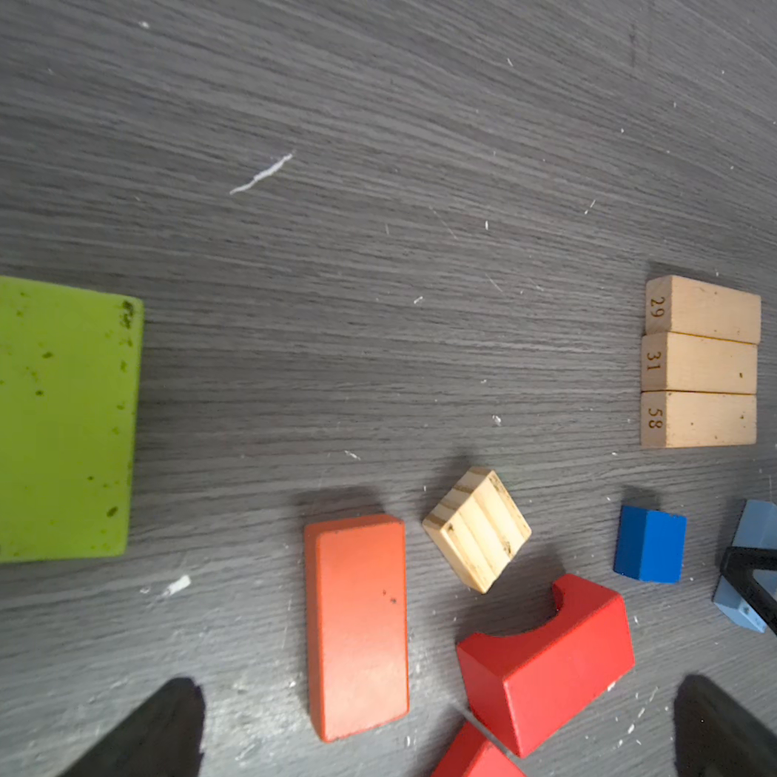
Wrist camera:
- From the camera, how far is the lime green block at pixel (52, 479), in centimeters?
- approx. 11 cm
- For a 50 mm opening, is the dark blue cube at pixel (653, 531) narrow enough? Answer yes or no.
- yes
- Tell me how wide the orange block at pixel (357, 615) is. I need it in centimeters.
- approx. 3 cm
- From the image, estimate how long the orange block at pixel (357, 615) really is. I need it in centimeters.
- approx. 6 cm
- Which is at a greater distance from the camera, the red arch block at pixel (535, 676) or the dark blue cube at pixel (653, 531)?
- the dark blue cube
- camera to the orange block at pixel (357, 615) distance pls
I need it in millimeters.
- approx. 151 mm
